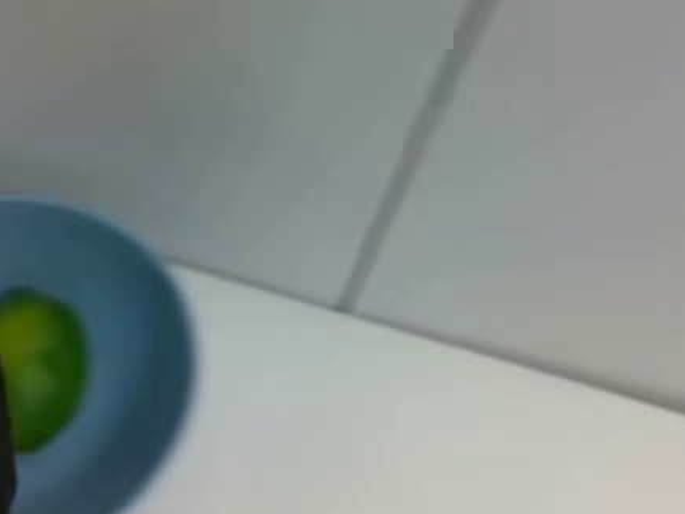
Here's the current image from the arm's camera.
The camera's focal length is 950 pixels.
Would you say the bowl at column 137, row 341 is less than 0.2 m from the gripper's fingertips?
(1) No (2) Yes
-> 1
